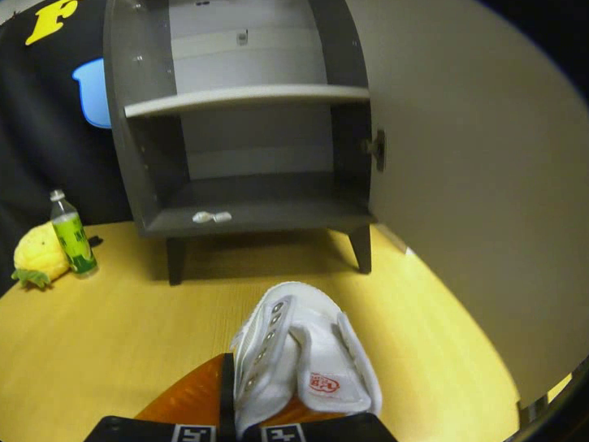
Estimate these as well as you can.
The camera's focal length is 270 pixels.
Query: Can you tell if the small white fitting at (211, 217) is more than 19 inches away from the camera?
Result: No.
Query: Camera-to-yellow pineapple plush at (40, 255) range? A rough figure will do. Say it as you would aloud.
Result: Thirteen inches.
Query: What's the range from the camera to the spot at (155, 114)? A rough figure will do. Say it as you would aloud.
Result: Thirteen inches.
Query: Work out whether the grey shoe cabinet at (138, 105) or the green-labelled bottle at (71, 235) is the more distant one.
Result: The green-labelled bottle.
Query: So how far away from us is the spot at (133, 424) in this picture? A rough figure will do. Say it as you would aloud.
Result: Two inches.
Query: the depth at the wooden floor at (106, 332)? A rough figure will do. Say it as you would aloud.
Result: Eleven inches.
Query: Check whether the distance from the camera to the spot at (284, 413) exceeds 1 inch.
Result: Yes.
